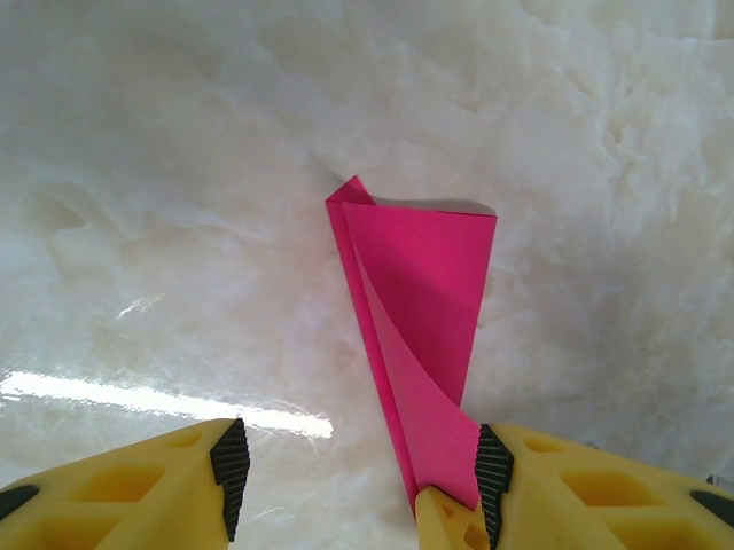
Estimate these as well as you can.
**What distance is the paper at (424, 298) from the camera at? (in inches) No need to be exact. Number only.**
8

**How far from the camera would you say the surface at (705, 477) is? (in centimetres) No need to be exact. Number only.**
36

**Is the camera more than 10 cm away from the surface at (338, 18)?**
Yes

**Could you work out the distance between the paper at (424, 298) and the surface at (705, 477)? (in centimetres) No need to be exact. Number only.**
34

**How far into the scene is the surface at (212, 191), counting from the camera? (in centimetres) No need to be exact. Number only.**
14

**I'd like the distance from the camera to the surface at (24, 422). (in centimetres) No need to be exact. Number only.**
14

